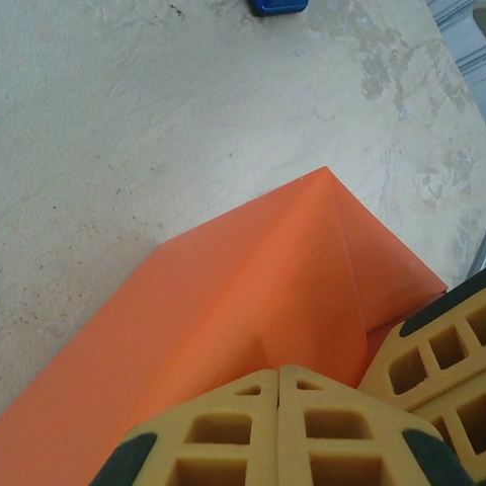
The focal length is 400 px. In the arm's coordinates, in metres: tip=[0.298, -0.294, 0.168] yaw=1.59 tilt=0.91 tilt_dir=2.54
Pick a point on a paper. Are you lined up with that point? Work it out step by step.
Paper: at (249, 294)
Spot straight below the gripper: (107, 357)
Offset right in the picture ≈ -0.006 m (measured parallel to the ground, though from here the point appears right of the landing spot)
Offset up in the picture ≈ 0.022 m
Picture right, in the arm's axes = (cos(yaw), sin(yaw)) = (cos(1.59), sin(1.59)) = (-0.019, 1.000)
Picture up, in the arm's axes = (-sin(yaw), cos(yaw)) = (-1.000, -0.019)
Move = offset right · picture right + offset up · picture up = -0.006 · (-0.019, 1.000) + 0.022 · (-1.000, -0.019) = (-0.022, -0.006) m
Target = tip + move = (0.298, -0.294) + (-0.022, -0.006) = (0.276, -0.300) m
Length of the move = √((-0.022)² + (-0.006)²) = 0.023 m
Lined up (within 0.02 m)? 0.023 ≥ 0.02, so no
